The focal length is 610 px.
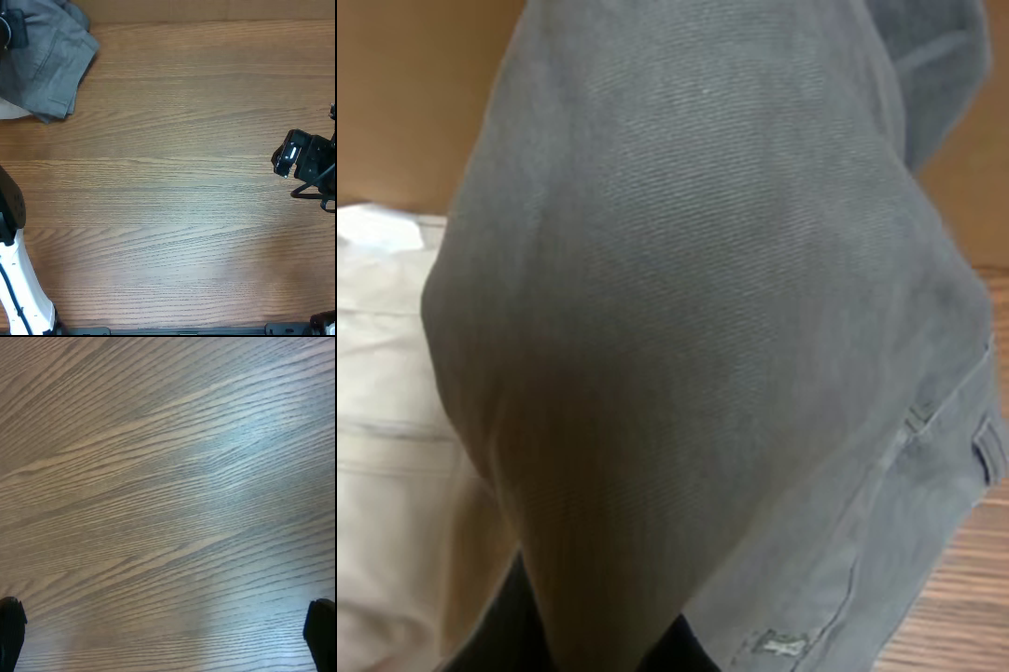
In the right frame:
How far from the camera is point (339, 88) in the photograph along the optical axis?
8.10 inches

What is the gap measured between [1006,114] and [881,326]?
12.5 cm

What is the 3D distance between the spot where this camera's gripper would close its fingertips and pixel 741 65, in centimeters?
8.1

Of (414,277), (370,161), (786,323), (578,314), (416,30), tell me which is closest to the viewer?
(578,314)

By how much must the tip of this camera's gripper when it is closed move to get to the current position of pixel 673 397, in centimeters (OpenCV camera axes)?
(1.5, -2.5, 0.1)

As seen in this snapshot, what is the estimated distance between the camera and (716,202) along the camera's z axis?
97 millimetres

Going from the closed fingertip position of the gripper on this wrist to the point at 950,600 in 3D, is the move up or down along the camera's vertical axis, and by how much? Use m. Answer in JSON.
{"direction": "down", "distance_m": 0.086}

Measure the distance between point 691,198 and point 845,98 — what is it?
0.041 metres

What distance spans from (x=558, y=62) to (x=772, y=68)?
36 mm

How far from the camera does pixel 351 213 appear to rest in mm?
295

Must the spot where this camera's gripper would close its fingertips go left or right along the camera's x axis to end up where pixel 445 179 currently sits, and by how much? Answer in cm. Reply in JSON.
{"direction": "left", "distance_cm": 8.8}

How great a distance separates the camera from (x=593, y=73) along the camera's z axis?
0.089 m

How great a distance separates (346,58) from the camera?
0.629ft

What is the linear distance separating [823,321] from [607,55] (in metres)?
0.062

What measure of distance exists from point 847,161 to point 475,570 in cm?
20.3

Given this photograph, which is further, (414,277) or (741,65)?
(414,277)

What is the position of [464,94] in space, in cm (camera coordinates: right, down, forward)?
(-7.5, -8.7, 20.9)

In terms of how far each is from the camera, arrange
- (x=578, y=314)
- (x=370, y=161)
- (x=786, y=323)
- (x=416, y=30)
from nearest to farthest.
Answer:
(x=578, y=314) → (x=786, y=323) → (x=416, y=30) → (x=370, y=161)

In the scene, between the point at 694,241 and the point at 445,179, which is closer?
the point at 694,241

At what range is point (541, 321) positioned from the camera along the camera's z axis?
0.089 metres

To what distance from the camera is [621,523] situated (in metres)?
0.086

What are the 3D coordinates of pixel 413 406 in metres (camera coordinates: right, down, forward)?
(-0.118, 0.032, 0.261)

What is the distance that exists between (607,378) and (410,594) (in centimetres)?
19.7

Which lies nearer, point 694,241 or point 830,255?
point 694,241

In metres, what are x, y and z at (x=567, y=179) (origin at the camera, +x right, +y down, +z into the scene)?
(-0.016, -0.023, 0.088)

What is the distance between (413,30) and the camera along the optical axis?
7.10 inches

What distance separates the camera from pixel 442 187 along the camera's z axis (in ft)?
0.881
